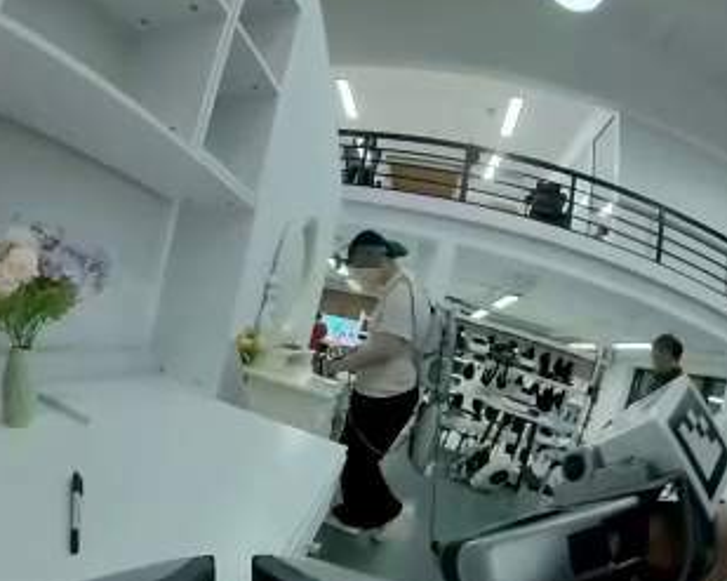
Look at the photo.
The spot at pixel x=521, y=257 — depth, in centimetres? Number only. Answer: 487.7
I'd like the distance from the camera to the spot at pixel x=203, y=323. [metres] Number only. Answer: 0.915
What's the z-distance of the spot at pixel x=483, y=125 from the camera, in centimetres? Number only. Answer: 543.7
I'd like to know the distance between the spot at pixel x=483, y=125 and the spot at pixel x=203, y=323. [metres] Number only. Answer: 5.625
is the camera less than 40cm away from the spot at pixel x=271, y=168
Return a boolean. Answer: False
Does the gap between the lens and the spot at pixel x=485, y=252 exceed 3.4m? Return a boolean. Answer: True
